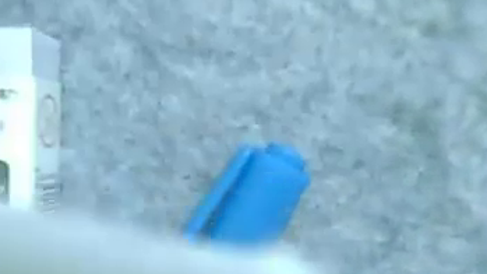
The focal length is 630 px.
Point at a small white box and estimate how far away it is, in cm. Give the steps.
Position in the image: (7, 119)
Edge pixels: (5, 27), (5, 203)
Size in pixels = 203 − 27 = 176 px
True size ≈ 3.1 cm
Distance from the camera = focal length × true size / size in pixels = 630 × 3.1 / 176 = 11.1 cm
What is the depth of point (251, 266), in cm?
12.2
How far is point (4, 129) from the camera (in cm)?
11.1
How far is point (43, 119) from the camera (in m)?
0.115
